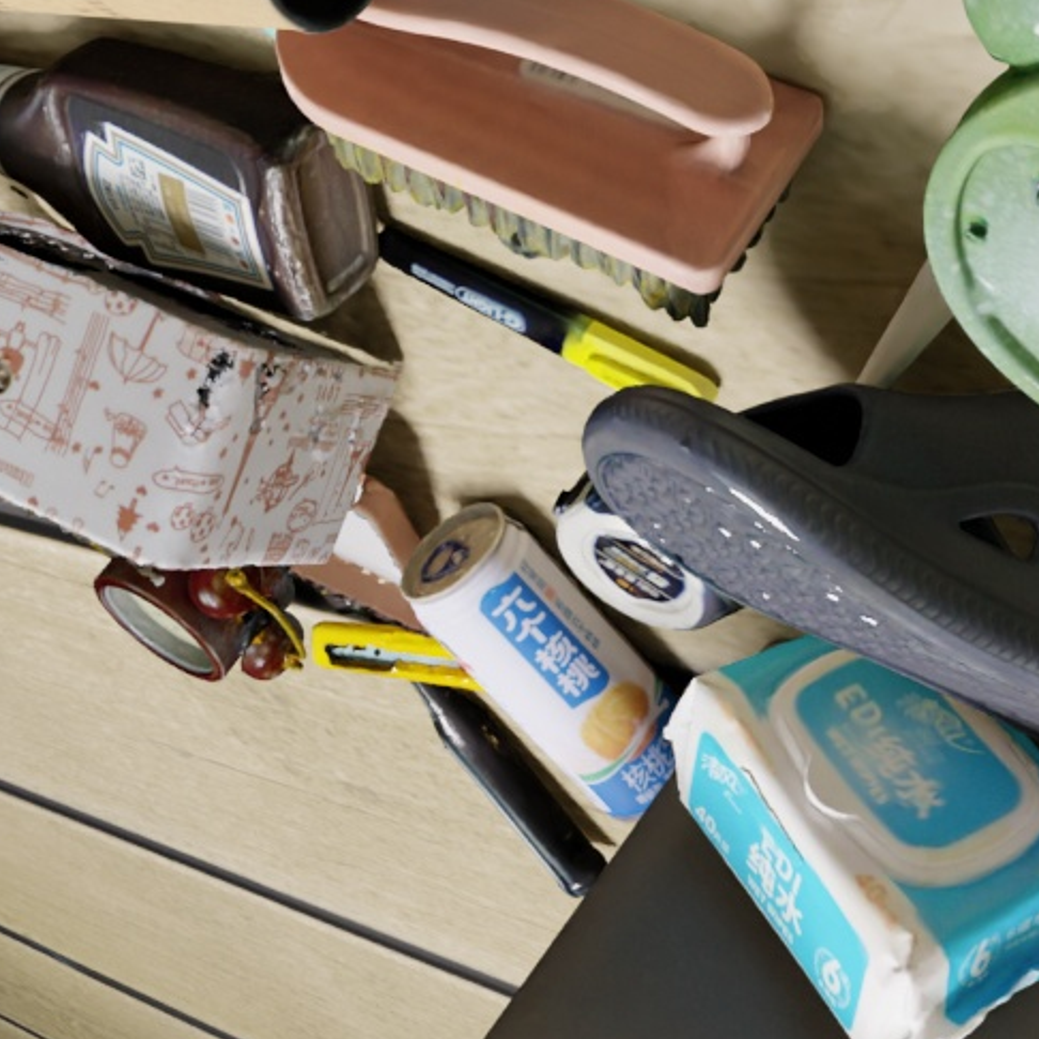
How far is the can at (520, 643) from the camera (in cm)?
75.8
